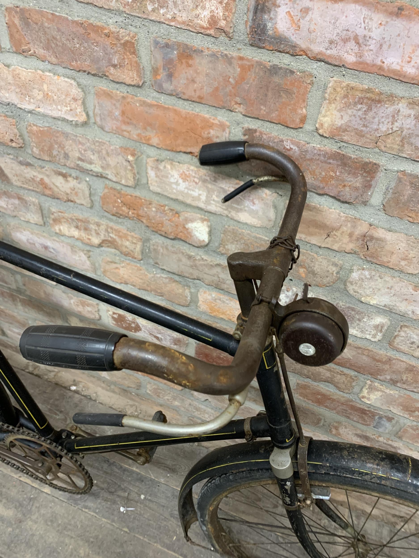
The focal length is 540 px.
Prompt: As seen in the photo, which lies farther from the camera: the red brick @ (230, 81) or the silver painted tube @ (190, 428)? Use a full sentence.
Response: Checking the red brick @ (230, 81) against the silver painted tube @ (190, 428), the farther from the camera turns out to be the red brick.

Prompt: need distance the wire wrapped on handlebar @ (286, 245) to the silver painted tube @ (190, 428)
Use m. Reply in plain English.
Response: Straight-line distance, the wire wrapped on handlebar @ (286, 245) to the silver painted tube @ (190, 428): 0.227m.

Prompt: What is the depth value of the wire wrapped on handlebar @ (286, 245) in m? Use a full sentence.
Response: The z-distance from the camera to the wire wrapped on handlebar @ (286, 245) is 0.607m.

